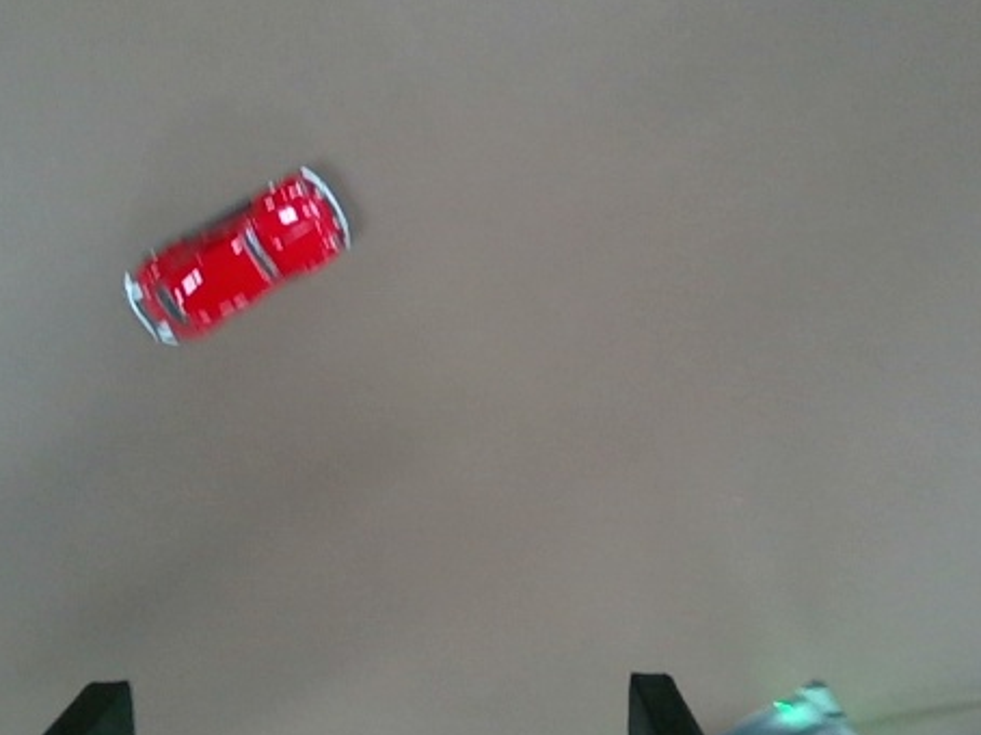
The maximum extent of the glossy red car is roughly 11.9 cm.
For the glossy red car, the width is 4.3 cm.
Looking through the camera, the glossy red car is about 41.2 cm away.
